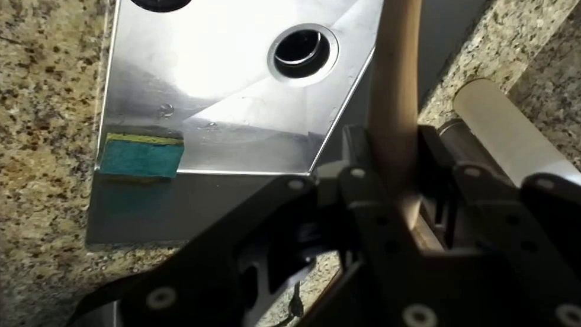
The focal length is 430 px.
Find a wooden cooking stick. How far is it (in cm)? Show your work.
Location: (397, 60)
Edges: (376, 44), (418, 48)
Apparent size = sqrt((418 - 376)^2 + (48 - 44)^2) = 42 px
True size: about 1.7 cm
Depth = focal length * true size / apparent size = 430 * 1.7 / 42 = 17.4 cm
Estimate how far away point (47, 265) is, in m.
0.565
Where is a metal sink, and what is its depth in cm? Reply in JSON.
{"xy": [211, 37], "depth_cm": 60.0}
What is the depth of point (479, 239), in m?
0.101
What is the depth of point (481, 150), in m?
0.574
